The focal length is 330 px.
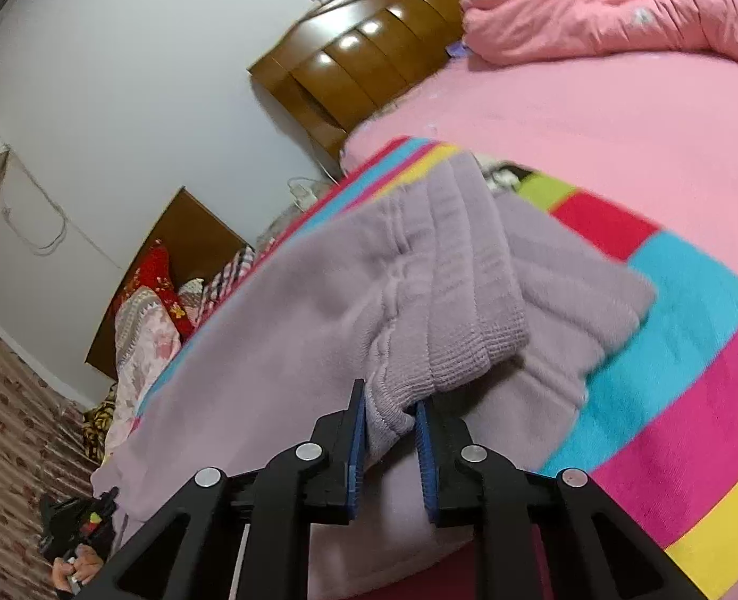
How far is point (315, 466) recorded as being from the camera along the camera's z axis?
0.07 metres

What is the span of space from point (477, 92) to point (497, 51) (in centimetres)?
19.6

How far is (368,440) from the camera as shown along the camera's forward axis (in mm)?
107

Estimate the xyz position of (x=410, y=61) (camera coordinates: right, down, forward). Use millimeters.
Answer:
(157, -1032, 1132)

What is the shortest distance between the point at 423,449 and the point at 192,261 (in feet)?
5.77

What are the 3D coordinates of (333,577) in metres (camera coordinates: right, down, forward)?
(-0.017, 0.115, 0.099)

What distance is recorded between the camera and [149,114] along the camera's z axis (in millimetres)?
1129

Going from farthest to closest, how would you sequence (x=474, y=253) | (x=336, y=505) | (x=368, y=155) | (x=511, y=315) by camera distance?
(x=368, y=155), (x=474, y=253), (x=511, y=315), (x=336, y=505)

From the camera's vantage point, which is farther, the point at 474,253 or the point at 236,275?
the point at 236,275

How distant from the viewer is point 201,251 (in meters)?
1.53

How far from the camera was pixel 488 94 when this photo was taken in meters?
0.62

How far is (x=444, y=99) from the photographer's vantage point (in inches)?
31.46

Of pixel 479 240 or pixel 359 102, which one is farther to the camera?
pixel 359 102

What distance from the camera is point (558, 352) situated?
0.11m

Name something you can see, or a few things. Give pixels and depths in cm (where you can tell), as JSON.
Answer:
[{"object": "rumpled pink quilt", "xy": [628, 11]}, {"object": "striped blanket", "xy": [708, 357]}, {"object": "wooden headboard", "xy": [368, 53], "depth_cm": 110.5}, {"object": "pink sheet", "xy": [602, 117], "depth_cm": 31.9}, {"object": "ribbed band", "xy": [389, 421]}]

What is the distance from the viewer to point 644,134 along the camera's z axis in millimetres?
247

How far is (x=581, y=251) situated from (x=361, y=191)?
314 mm

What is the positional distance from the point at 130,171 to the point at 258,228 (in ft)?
2.61
